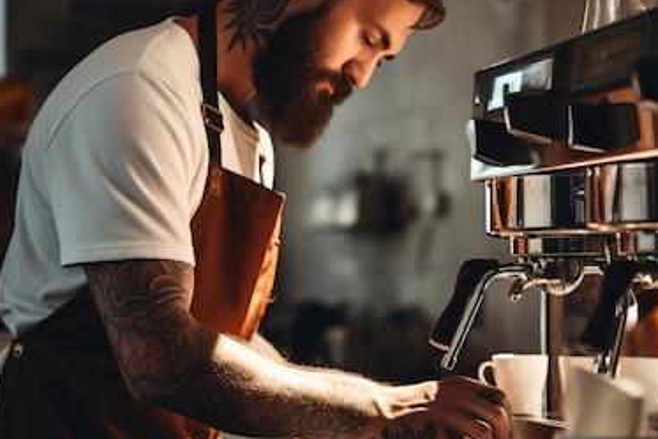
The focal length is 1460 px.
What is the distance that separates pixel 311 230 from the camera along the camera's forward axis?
5000 mm

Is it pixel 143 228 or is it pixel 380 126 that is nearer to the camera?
pixel 143 228

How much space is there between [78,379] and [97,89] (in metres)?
0.35

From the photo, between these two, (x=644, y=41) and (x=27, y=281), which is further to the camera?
(x=27, y=281)

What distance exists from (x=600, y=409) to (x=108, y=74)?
0.69 metres

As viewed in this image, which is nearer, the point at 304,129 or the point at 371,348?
the point at 304,129

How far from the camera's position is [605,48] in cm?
145

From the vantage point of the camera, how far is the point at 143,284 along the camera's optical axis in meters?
1.54

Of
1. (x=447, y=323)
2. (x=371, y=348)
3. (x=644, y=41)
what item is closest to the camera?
(x=644, y=41)

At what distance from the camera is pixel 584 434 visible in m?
1.22

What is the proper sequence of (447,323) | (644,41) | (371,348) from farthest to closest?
1. (371,348)
2. (447,323)
3. (644,41)

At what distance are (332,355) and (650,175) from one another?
2798mm

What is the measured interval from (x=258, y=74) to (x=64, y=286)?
0.37 meters

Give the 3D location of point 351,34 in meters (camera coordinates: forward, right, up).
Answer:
(1.83, 0.03, 0.23)

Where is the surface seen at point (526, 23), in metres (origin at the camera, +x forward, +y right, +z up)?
(3.14, 0.42, 0.42)

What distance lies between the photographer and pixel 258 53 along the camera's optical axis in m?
1.83

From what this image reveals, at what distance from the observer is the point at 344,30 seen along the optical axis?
1825 mm

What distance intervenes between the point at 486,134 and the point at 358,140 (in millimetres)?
2826

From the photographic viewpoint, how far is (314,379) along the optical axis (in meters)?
1.61

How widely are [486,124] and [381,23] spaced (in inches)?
8.9

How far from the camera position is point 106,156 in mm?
1564

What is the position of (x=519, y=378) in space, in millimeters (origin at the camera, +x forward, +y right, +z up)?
(1763, 229, -191)

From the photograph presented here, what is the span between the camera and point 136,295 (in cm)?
154
